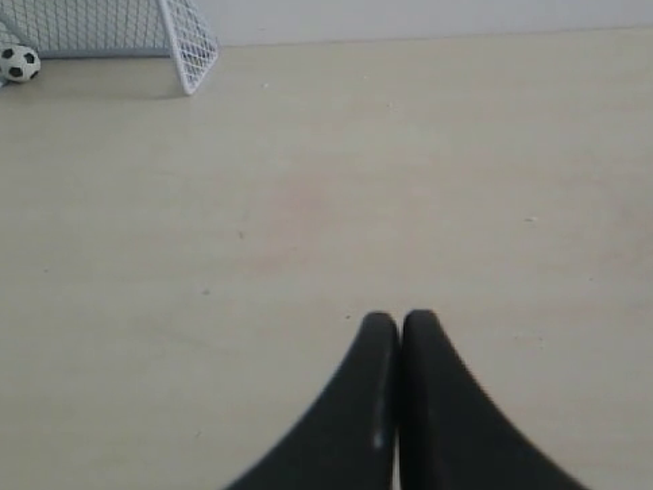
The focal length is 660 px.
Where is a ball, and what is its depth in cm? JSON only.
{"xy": [20, 65], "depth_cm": 61.5}
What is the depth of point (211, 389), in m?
0.333
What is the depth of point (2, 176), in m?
0.503
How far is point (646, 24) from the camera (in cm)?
64.5
